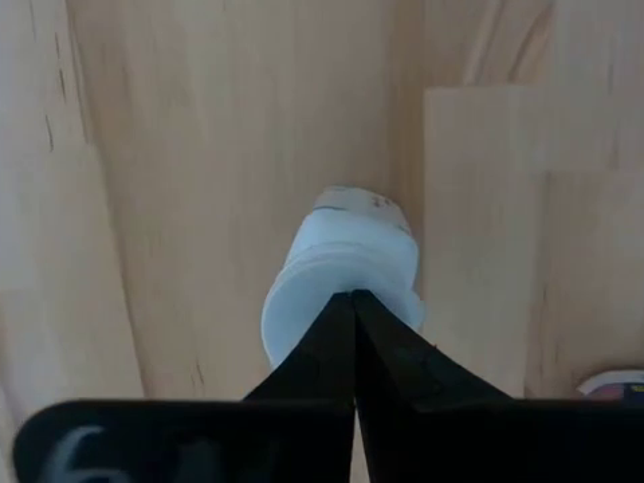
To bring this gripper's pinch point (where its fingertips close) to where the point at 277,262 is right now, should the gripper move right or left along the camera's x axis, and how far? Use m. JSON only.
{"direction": "left", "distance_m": 0.026}

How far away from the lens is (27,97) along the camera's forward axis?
152 mm

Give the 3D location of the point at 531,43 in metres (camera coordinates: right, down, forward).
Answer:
(0.063, -0.059, 0.130)

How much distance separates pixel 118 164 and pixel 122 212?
0.019 meters

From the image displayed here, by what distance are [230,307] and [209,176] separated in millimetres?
54

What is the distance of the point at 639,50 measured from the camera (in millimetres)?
128

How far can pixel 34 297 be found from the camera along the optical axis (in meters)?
0.184

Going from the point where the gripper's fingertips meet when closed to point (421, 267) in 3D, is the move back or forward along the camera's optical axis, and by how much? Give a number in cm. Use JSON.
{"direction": "forward", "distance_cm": 5.1}

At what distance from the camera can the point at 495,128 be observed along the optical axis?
140mm

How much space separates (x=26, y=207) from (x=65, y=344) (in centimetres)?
6.4

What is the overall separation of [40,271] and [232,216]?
8.9 centimetres

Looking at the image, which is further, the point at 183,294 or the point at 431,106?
the point at 183,294

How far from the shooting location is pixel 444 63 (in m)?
0.134

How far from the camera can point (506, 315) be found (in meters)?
0.164

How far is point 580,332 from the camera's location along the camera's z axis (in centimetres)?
16.3

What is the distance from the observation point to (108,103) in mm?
150

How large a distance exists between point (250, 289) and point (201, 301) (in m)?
0.022

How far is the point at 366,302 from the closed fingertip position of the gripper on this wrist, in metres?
0.011

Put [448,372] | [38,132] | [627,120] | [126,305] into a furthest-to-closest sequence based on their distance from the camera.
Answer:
[126,305]
[38,132]
[627,120]
[448,372]

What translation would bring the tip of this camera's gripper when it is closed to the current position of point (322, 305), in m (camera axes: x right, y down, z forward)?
(-0.008, -0.004, -0.002)

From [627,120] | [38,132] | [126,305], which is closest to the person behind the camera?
[627,120]

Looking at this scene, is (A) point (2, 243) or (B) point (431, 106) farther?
(A) point (2, 243)

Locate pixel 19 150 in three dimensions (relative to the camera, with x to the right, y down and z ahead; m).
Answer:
(-0.113, -0.034, 0.160)

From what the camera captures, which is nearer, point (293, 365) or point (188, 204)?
point (293, 365)

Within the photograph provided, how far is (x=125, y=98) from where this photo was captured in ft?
0.488

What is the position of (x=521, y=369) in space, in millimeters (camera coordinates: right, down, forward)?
(79, 51, 172)

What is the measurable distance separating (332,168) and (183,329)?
93 millimetres
